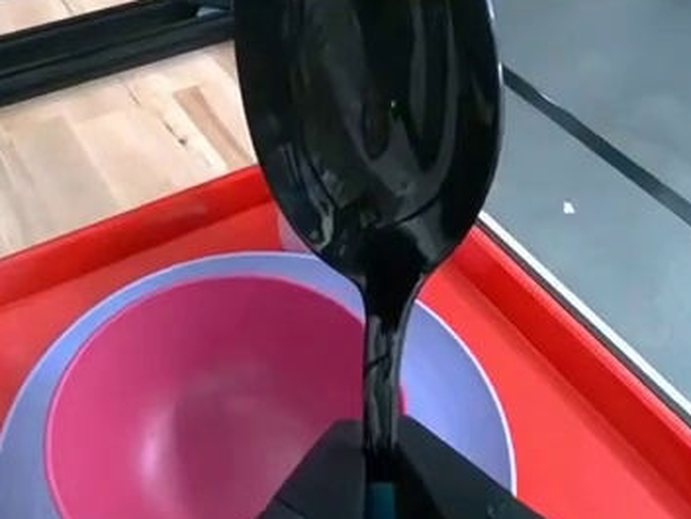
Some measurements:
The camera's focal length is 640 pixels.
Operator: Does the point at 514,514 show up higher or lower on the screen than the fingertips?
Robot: Lower.
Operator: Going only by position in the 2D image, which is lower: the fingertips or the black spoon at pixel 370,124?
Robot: The fingertips.
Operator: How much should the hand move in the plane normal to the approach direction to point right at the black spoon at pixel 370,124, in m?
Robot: 0.001 to the left and 0.051 up
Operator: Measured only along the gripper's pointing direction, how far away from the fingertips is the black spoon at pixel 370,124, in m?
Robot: 0.008
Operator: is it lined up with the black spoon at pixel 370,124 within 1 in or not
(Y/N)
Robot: N.
